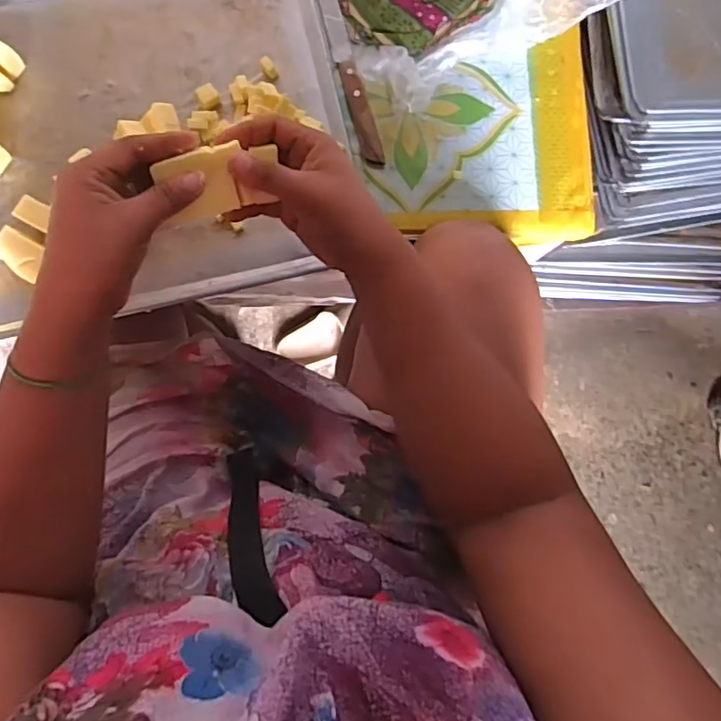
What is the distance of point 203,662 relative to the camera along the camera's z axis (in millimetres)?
292

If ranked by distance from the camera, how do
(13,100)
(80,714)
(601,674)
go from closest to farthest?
(80,714), (601,674), (13,100)

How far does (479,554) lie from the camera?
15.40 inches

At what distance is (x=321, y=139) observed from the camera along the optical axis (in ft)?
1.232

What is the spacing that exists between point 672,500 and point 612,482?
137mm

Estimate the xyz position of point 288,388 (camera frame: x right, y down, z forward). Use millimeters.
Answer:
(-69, 22, 547)

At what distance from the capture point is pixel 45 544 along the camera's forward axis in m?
0.368

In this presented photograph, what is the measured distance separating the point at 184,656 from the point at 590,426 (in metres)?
1.193

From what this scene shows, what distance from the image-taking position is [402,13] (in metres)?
0.504

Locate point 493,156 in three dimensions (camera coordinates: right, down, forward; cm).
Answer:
(12.8, -19.9, 52.5)

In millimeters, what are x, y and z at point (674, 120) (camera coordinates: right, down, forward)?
(296, -229, 516)

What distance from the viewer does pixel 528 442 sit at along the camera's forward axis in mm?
397

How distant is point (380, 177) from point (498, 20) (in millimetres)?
182

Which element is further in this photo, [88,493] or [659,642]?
[88,493]

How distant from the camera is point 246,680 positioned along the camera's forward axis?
29.2 cm

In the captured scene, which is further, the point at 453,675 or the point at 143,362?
the point at 143,362

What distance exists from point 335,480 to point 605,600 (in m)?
0.228

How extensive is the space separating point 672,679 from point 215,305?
112.7 cm

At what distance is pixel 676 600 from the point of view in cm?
131.0

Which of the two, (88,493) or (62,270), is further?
(88,493)

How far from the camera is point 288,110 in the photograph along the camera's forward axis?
18.92 inches

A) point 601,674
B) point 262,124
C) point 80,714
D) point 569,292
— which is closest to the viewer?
point 80,714

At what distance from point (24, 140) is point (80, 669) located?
1.444 feet
